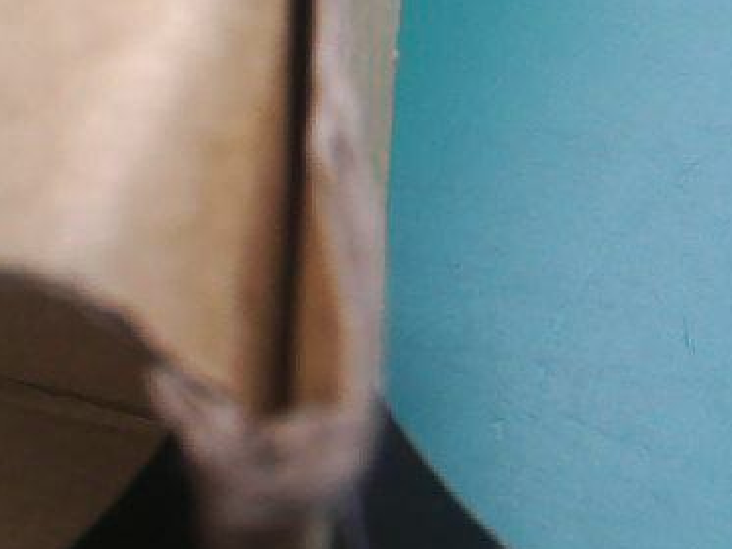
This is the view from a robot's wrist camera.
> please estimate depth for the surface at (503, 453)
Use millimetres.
Roughly 212 millimetres.
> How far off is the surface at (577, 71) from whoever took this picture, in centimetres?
Estimated at 24.5 centimetres.
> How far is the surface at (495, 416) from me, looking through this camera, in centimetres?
Its depth is about 21.3 centimetres.
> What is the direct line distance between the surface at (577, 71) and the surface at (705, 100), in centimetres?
About 3.0 centimetres apart.
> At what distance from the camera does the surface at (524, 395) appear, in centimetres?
21.6 centimetres from the camera.
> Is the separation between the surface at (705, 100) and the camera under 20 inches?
Yes.
